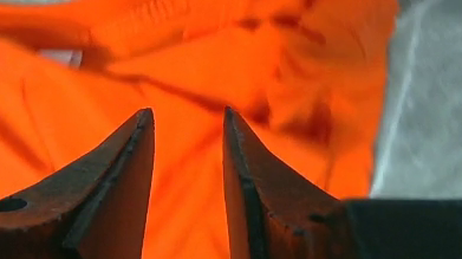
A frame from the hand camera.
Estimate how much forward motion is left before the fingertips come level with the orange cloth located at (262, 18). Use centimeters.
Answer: The gripper's remaining advance to be level with the orange cloth located at (262, 18) is 5.9 cm.
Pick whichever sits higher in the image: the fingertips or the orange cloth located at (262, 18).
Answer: In the image, the orange cloth located at (262, 18) appears higher than the fingertips.
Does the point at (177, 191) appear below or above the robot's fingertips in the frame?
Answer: In the frame, the point at (177, 191) is below the robot's fingertips.
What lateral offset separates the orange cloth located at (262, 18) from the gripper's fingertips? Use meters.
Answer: The lateral offset of the orange cloth located at (262, 18) from the gripper fingertips is 0.030 m to the right.
